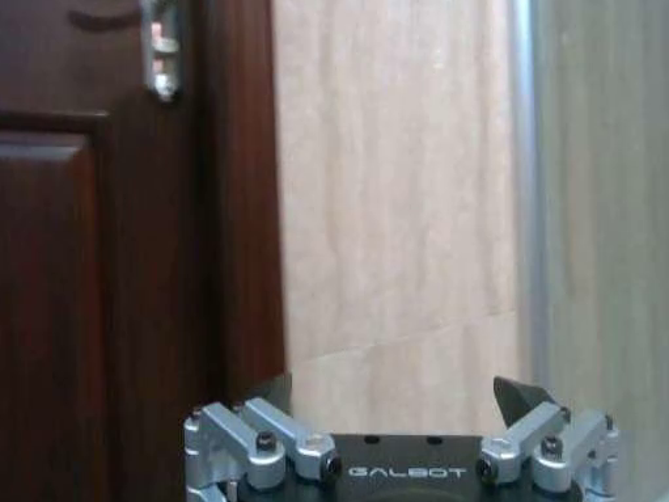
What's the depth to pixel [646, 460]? 101.3 cm or so.
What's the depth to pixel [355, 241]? 64.6 cm or so.
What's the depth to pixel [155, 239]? 61.6 cm or so.
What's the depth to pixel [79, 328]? 58.1 cm or so.
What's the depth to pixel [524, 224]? 79.3 cm or so.
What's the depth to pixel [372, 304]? 65.9 cm or so.
